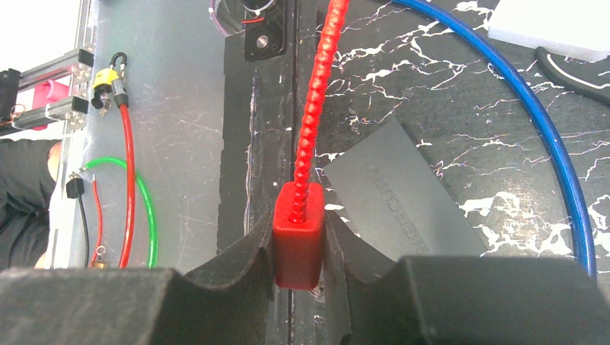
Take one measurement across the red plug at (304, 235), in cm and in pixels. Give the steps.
Actual size ≈ 1.8 cm
Endpoints: (272, 234), (322, 237)
Apparent size = √((322 - 272)² + (237 - 234)²) = 50 px
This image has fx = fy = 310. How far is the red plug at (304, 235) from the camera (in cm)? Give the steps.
Depth = focal length · actual size / apparent size = 310 · 1.8 / 50 = 11.2 cm
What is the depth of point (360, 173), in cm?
34.5
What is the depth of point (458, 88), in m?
0.334
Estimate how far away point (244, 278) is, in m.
0.069
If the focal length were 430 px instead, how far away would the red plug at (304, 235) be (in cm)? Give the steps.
Depth = focal length · actual size / apparent size = 430 · 1.8 / 50 = 15.5 cm
